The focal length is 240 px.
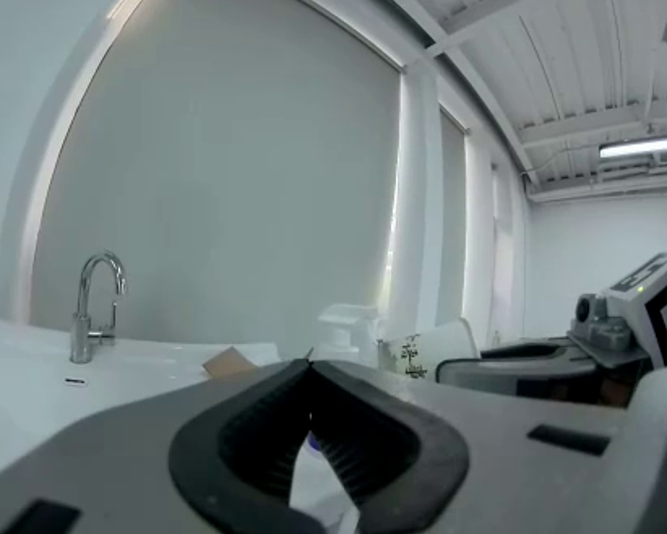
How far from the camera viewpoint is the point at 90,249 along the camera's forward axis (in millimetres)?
519

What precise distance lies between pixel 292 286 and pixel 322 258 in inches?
7.28

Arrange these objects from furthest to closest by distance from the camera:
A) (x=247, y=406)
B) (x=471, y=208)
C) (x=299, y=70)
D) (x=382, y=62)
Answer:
1. (x=471, y=208)
2. (x=382, y=62)
3. (x=299, y=70)
4. (x=247, y=406)

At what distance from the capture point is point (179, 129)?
2.139ft

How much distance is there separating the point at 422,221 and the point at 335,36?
1.197m

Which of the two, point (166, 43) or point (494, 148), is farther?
point (494, 148)

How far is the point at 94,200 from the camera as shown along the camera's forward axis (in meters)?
0.514

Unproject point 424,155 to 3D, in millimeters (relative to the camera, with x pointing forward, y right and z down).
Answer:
(1324, 552, -652)

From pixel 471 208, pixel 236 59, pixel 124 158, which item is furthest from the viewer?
pixel 471 208

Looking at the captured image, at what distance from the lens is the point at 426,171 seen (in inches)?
51.73

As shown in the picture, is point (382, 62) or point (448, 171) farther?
point (448, 171)

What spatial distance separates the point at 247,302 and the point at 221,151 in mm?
567

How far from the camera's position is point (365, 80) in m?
1.210

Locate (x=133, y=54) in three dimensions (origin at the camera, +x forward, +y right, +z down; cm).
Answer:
(49.2, -69.1, -74.4)

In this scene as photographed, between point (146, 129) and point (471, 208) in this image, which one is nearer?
point (146, 129)

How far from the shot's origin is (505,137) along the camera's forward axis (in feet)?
7.609

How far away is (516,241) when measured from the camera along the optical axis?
2535 millimetres

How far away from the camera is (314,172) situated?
3.334ft

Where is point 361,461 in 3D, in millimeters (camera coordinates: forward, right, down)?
(71, 10, 65)

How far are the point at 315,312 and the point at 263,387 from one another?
1.008 metres

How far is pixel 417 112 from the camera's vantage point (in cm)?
136.0

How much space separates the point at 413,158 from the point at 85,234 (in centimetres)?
160.5

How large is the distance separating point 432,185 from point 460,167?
0.899 m
